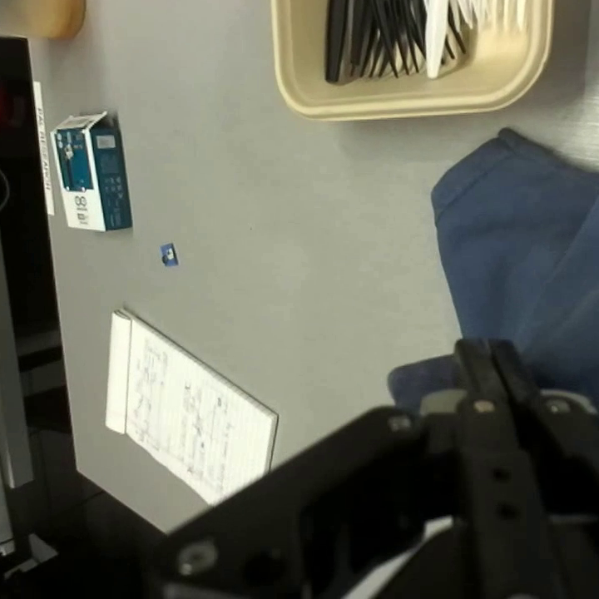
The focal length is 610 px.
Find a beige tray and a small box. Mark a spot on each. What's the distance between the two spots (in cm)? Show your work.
Beige tray: pixel (408, 106), depth: about 28.4 cm
Small box: pixel (94, 175), depth: about 50.2 cm
Difference in the image plane: about 24.5 cm
Depth difference = 50.2 - 28.4 = 21.8 cm
Total distance = sqrt(difference in the image plane^2 + depth difference^2) = sqrt(24.5^2 + 21.8^2) = 32.8 cm
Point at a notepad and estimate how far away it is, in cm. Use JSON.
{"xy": [192, 408], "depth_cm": 53.1}
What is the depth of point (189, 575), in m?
0.083
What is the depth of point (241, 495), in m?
0.100
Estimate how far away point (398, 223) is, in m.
0.365
